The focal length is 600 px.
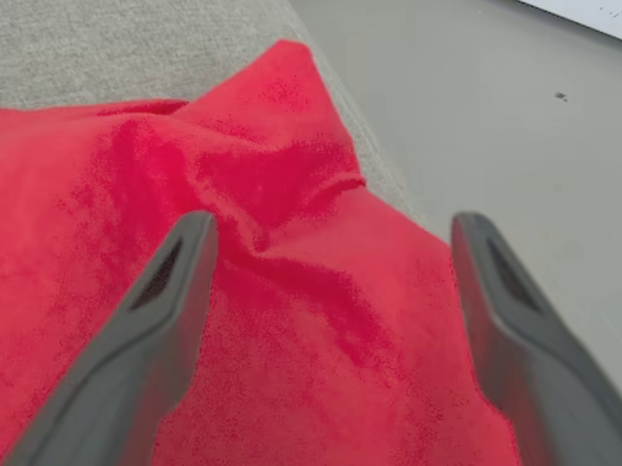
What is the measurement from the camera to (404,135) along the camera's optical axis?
0.668m

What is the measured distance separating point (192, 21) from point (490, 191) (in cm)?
52.0

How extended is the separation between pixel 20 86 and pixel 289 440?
0.415 feet

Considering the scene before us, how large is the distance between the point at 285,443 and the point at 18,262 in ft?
0.214

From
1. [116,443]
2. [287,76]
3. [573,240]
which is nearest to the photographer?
[116,443]

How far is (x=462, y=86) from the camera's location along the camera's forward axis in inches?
28.12

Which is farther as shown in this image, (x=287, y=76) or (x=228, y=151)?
(x=287, y=76)

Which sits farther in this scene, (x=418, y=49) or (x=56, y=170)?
(x=418, y=49)

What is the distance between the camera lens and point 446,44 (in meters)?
0.737

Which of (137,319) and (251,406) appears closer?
(137,319)

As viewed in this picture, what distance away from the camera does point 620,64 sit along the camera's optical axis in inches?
31.27

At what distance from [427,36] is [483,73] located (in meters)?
0.084

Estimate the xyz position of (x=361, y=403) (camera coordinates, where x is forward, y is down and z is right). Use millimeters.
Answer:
(129, 36, 11)

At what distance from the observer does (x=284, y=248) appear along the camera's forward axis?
0.440 ft

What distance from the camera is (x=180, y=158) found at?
0.413 ft

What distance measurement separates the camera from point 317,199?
14.5 cm

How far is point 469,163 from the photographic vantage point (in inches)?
26.47

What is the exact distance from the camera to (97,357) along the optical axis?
3.05 inches

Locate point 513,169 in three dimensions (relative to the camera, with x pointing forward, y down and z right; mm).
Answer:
(682, -75, 234)

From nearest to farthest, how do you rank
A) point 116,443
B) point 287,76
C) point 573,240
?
point 116,443
point 287,76
point 573,240

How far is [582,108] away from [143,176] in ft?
2.437

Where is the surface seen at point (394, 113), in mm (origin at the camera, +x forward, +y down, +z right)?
(678, -140, 96)

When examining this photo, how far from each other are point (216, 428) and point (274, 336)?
0.072 feet
